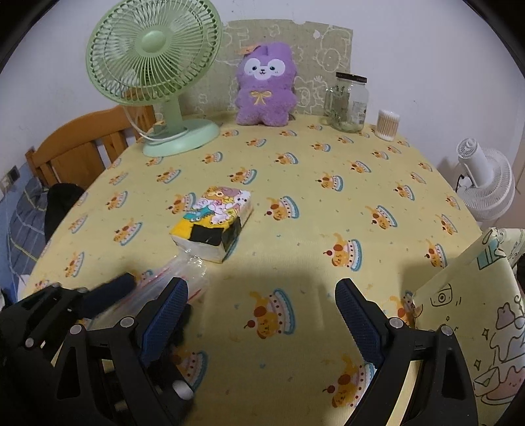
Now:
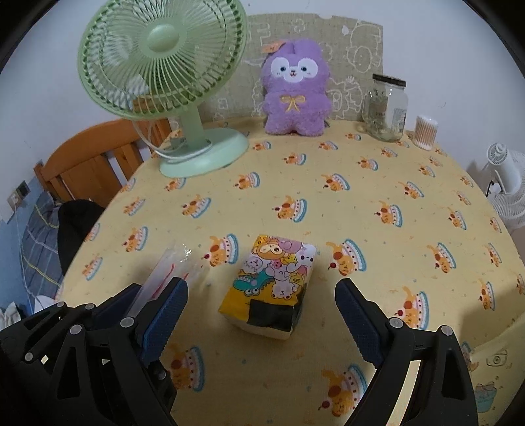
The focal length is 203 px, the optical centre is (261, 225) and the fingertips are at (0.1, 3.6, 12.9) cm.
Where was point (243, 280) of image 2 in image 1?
[191, 212]
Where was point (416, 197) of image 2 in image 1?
[363, 172]
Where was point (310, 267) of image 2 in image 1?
[243, 205]
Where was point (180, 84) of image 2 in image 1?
[164, 78]
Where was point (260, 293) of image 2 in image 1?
[201, 220]
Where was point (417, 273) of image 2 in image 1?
[351, 225]
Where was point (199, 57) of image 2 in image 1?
[181, 57]
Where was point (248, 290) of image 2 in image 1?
[192, 218]
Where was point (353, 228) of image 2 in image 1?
[293, 189]
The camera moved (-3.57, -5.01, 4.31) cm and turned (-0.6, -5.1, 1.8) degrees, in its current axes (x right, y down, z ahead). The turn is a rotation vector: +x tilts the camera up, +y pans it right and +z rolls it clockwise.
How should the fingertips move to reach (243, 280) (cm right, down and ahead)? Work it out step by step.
Match in image 1: (191, 212)
Lens distortion: small
With the camera's turn undone = (191, 212) rotated by (0.6, 5.1, -1.8) degrees = (210, 212)
Parallax in y = 212 - 280 = -68 px
Pixels from centre = 212 - 225 = -13 px
Depth = (focal length × move down - pixels from centre × move ahead) / parallax = (203 × (-5.01) - (-13) × 4.31) / (-68) = (-1017.03 - (-56.03)) / (-68) = -961 / (-68) = 14.1 cm
Right of the camera = (x - centre x) × depth / focal length = (243 - 261) × 14.1 / 203 = -1.3 cm
Down from the camera = (y - centre y) × depth / focal length = (280 - 225) × 14.1 / 203 = 3.8 cm
Offset = (right, down, depth) - fingertips = (-1.3, 3.8, 14.1) - (0.1, 3.6, 12.9) = (-1.4, 0.2, 1.2) cm
Between the fingers? maybe
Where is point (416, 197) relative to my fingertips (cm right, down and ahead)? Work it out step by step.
Match in image 1: (363, 172)
Lens distortion: large, but it mostly cancels out here
With the camera's turn undone = (363, 172) rotated by (0.6, 5.1, -1.8) degrees = (385, 163)
Parallax in y = 163 - 197 = -34 px
Pixels from centre = 163 - 225 = -62 px
Depth = (focal length × move down - pixels from centre × move ahead) / parallax = (203 × (-5.01) - (-62) × 4.31) / (-34) = (-1017.03 - (-267.22)) / (-34) = -749.81 / (-34) = 22.1 cm
Right of the camera ≈ 21.9 cm
Down from the camera ≈ -4.0 cm
Offset = (right, down, depth) - fingertips = (21.9, -4.0, 22.1) - (0.1, 3.6, 12.9) = (21.8, -7.6, 9.2) cm
Between the fingers? no
